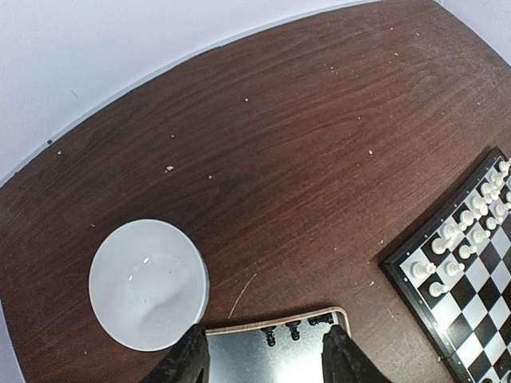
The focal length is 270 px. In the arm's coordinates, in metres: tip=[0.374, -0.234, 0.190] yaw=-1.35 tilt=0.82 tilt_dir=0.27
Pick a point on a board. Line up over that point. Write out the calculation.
Board: pixel (465, 322)
Where the gripper would land: (274, 317)
Gap right in the picture ≈ 0.219 m
Gap up in the picture ≈ -0.030 m
Picture right, in the arm's axes = (cos(yaw), sin(yaw)) = (cos(-1.35), sin(-1.35)) = (0.219, -0.976)
Picture up, in the arm's axes = (-sin(yaw), cos(yaw)) = (0.976, 0.219)
Move = gap right · picture right + gap up · picture up = 0.219 · (0.219, -0.976) + (-0.030) · (0.976, 0.219) = (0.019, -0.220) m
Target = tip + move = (0.374, -0.234) + (0.019, -0.220) = (0.393, -0.454) m
Distance to move = √(0.019² + (-0.220)²) = 0.221 m
Lined up already (within 0.02 m)? 0.221 ≥ 0.02, so no
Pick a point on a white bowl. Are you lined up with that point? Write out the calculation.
White bowl: pixel (148, 278)
Where the gripper would land: (274, 317)
Gap right in the picture ≈ -0.132 m
Gap up in the picture ≈ 0.034 m
Picture right, in the arm's axes = (cos(yaw), sin(yaw)) = (cos(-1.35), sin(-1.35)) = (0.219, -0.976)
Picture up, in the arm's axes = (-sin(yaw), cos(yaw)) = (0.976, 0.219)
Move = gap right · picture right + gap up · picture up = -0.132 · (0.219, -0.976) + 0.034 · (0.976, 0.219) = (0.004, 0.136) m
Target = tip + move = (0.374, -0.234) + (0.004, 0.136) = (0.378, -0.098) m
Distance to move = √(0.004² + 0.136²) = 0.136 m
Lined up (within 0.02 m)? 0.136 ≥ 0.02, so no
